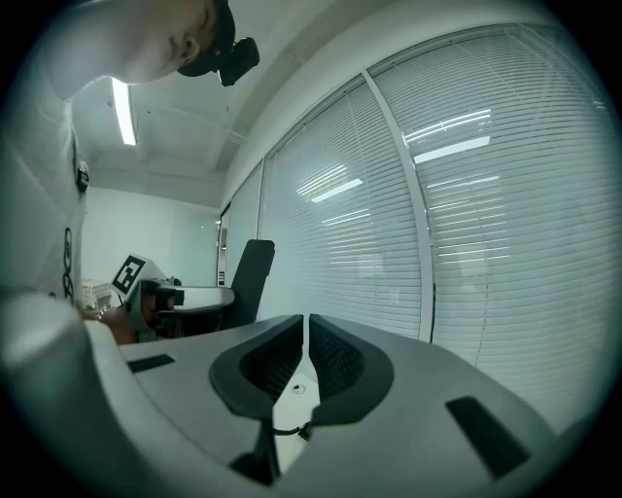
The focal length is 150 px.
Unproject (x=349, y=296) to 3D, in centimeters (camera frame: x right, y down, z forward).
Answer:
(14.7, 19.4, 54.7)

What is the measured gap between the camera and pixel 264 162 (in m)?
1.21

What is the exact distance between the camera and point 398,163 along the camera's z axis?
1.438ft

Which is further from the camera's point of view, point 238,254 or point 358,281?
point 238,254

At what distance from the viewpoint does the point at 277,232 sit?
3.078 ft

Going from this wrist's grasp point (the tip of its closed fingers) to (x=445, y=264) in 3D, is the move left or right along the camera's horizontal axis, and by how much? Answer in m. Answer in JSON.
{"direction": "right", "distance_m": 0.375}

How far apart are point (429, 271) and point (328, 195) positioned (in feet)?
1.69

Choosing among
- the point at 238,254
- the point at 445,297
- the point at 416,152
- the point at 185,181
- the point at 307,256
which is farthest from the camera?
the point at 185,181

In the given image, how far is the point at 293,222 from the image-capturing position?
830 millimetres

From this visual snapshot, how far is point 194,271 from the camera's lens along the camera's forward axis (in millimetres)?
2228

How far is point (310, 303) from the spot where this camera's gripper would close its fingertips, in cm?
62.0

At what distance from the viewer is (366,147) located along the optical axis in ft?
1.75

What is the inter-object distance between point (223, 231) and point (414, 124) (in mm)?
3038

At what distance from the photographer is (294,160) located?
0.91 metres

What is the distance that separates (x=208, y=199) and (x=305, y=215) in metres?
2.80

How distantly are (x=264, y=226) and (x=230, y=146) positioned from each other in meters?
2.34

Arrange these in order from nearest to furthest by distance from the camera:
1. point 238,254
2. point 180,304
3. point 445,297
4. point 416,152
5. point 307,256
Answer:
point 180,304 < point 445,297 < point 416,152 < point 307,256 < point 238,254

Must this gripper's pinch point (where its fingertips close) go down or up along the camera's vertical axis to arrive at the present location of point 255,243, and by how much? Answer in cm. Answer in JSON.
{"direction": "up", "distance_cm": 5.7}

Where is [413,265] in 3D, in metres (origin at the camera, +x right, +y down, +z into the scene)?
(0.312, 0.057, 0.396)

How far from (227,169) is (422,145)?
3.37 meters

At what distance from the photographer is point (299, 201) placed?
2.672 feet

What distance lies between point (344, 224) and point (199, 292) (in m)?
0.55

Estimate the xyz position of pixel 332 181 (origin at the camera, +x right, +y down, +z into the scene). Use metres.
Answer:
(0.100, -0.307, 0.658)

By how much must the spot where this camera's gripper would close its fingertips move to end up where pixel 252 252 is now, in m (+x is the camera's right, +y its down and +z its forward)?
(-0.078, -0.044, 0.096)

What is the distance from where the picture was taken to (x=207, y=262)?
94.25 inches

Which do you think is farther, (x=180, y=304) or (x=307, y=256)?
(x=307, y=256)

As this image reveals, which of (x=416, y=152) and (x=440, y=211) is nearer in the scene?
(x=440, y=211)
